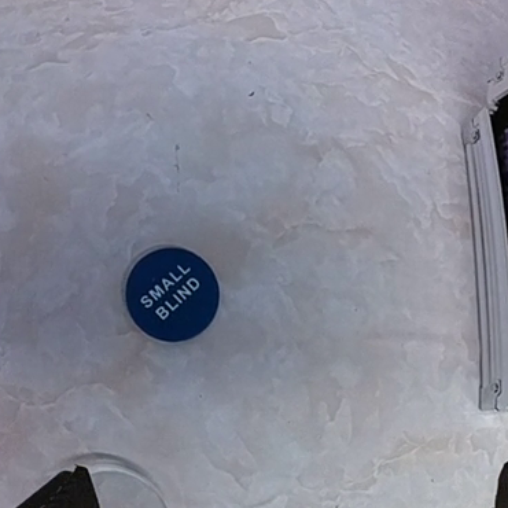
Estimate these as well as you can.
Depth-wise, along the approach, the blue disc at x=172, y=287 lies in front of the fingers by 150 mm.
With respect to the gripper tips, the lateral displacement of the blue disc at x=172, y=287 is 60 mm left.
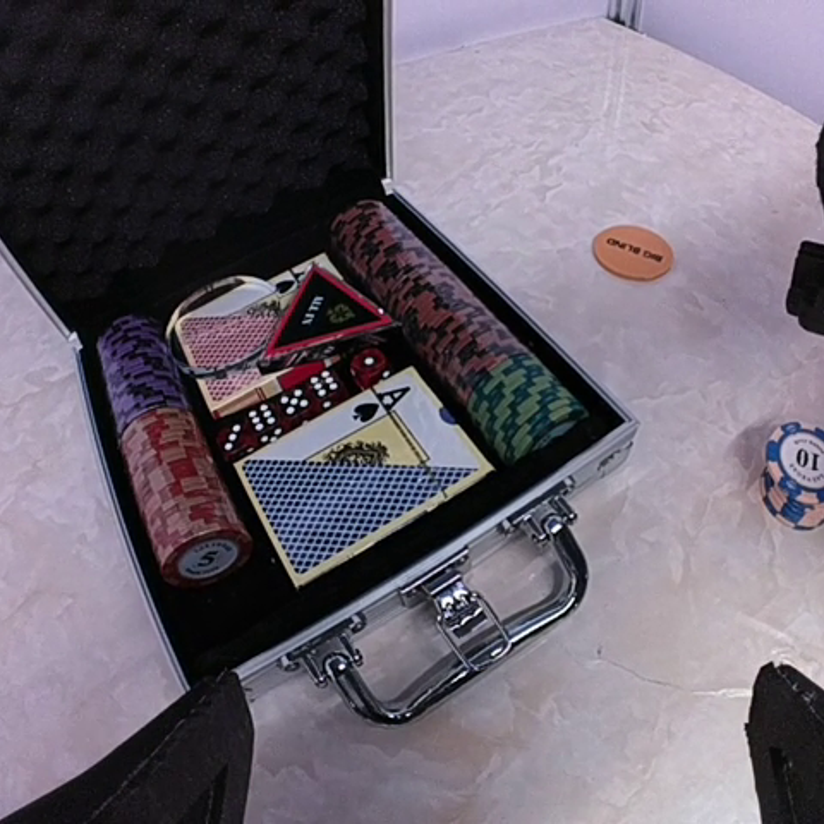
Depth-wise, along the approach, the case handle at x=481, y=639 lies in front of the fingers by 92 mm.
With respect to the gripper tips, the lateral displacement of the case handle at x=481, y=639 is 4 mm left.
